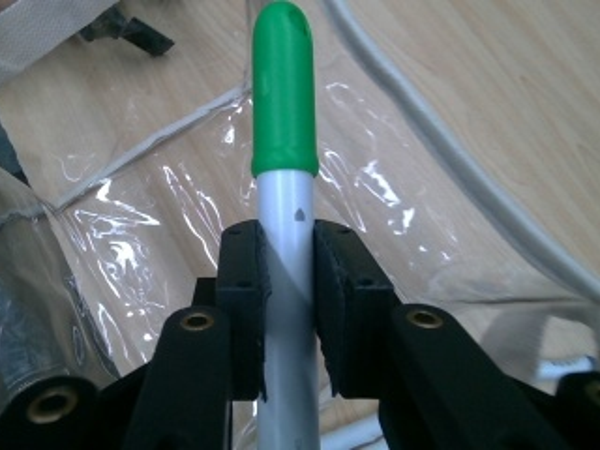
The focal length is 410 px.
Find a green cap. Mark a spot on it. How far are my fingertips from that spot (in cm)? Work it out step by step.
Where the fingertips would meet: pixel (282, 248), depth ≈ 11.2 cm
Green cap: pixel (282, 79), depth ≈ 11.6 cm
Forward = object depth - fingertip depth = 11.6 - 11.2 = 0.4 cm
Right of the fingertips ≈ 0.0 cm
Down from the fingertips ≈ -4.8 cm
Distance = √(forward² + right² + down²) = √(0.4² + 0.0² + (-4.8)²) = 4.8 cm
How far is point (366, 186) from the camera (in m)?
0.332
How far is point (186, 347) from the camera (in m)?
0.065
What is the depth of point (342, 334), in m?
0.077
